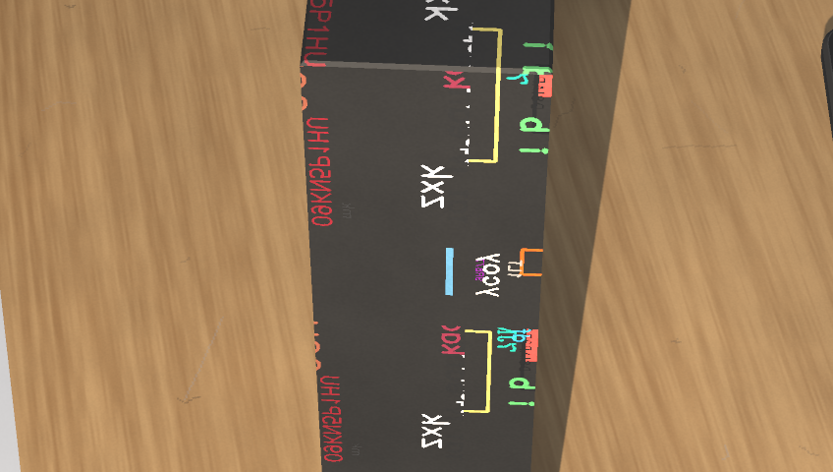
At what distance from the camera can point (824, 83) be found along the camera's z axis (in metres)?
0.911

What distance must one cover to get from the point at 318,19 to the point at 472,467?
0.145 meters

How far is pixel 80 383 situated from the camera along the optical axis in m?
0.830

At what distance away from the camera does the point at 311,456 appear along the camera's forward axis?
81.2 cm

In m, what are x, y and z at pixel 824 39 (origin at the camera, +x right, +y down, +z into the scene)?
(0.145, -0.069, 0.917)

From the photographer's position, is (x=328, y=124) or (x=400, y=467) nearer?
(x=328, y=124)

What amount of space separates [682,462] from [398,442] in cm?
20.9

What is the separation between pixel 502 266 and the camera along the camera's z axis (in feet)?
1.864

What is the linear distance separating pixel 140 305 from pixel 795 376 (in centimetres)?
21.4

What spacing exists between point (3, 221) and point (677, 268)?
227mm

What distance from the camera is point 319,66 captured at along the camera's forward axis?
0.522 m

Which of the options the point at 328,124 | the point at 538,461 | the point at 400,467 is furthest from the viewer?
the point at 538,461

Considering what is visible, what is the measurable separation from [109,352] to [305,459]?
0.254ft

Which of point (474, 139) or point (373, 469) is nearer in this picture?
point (474, 139)

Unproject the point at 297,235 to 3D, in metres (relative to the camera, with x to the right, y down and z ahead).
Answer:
(-0.040, 0.000, 0.869)

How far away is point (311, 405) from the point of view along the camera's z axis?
82.4 centimetres

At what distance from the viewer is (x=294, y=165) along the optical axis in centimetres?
88.9

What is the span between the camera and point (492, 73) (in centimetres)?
52.1

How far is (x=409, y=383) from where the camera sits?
0.603 metres

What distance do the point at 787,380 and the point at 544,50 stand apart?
0.331m

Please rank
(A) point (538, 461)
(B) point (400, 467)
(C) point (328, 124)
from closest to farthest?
(C) point (328, 124) → (B) point (400, 467) → (A) point (538, 461)

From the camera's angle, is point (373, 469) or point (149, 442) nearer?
point (373, 469)

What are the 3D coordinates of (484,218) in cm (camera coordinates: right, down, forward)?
(1.5, -0.4, 55.6)
